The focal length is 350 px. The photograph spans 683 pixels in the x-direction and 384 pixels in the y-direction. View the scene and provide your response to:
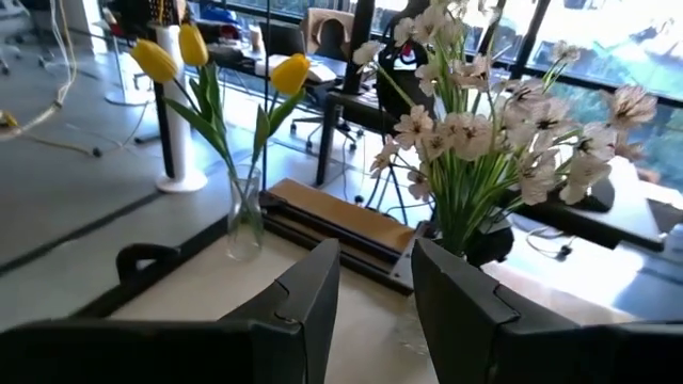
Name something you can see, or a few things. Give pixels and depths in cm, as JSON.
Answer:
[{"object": "office chair", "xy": [332, 43], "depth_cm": 268.8}]

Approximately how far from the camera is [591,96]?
2.496 meters

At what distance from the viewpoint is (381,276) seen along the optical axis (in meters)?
0.533

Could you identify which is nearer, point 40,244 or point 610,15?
point 40,244

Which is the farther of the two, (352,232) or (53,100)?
(53,100)

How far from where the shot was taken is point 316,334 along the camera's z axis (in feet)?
0.209

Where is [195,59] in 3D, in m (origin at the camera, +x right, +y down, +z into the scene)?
(-0.178, -0.163, 0.410)

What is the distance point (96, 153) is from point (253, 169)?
2.410 metres

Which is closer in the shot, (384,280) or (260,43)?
(384,280)

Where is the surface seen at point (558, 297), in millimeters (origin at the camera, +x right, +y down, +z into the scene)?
(340, 162, 546)

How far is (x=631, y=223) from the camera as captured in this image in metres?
0.675

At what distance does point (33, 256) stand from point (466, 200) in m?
1.902

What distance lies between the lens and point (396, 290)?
527mm

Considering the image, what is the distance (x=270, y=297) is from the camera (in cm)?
6.8

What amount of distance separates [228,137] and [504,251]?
2.684 meters

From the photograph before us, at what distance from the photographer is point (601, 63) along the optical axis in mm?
2416

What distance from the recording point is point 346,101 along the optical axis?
0.862 metres

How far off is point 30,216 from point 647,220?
2.418 metres
